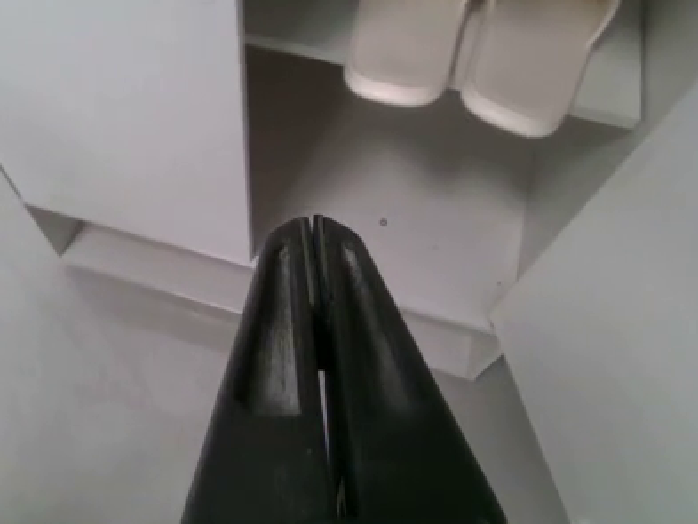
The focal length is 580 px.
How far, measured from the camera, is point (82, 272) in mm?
774

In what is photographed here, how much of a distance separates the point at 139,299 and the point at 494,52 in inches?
21.34

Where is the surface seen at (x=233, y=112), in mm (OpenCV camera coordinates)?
(-88, -113, 435)

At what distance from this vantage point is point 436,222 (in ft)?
2.252

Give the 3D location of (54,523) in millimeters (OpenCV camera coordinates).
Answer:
(-346, 308, 641)

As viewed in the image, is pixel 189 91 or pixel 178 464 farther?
pixel 178 464

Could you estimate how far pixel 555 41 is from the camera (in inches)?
18.50

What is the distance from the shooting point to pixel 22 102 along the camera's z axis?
1.549ft

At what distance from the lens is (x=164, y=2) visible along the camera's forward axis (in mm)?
360

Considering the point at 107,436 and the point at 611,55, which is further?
the point at 107,436

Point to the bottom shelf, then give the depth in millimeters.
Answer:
(396,190), 698 millimeters

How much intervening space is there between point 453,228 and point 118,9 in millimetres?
434

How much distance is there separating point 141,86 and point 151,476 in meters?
0.472

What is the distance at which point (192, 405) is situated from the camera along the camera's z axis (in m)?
0.716

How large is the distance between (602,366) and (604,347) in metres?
0.017

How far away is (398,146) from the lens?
0.724m

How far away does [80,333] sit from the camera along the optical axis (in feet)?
2.415
